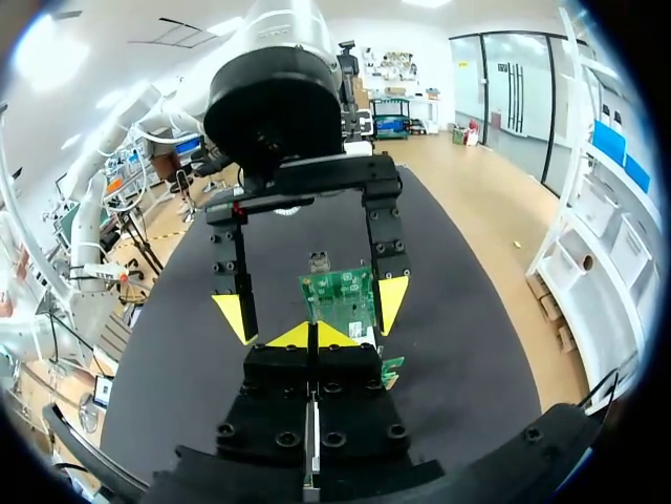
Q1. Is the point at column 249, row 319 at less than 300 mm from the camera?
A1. Yes.

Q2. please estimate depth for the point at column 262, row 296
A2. 351 mm.

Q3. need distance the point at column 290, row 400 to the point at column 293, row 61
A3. 131 mm.

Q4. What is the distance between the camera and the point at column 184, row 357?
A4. 270 mm.

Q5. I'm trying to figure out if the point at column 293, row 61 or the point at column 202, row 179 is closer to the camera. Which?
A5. The point at column 293, row 61.

